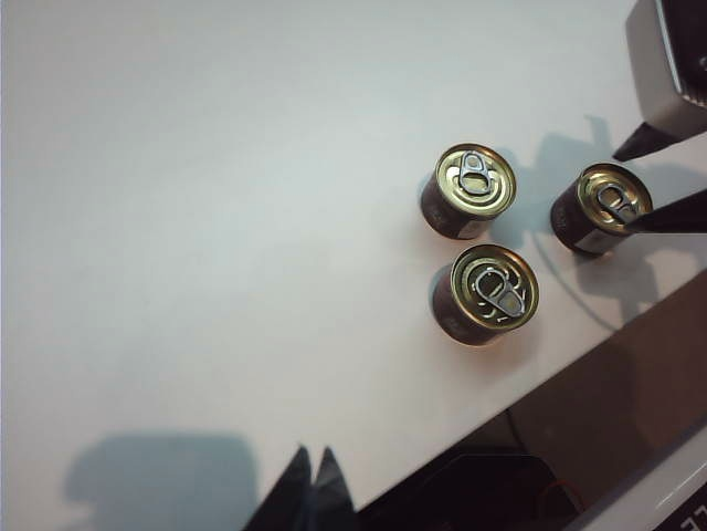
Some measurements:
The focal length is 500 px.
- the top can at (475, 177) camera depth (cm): 32.1
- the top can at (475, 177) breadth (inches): 2.1
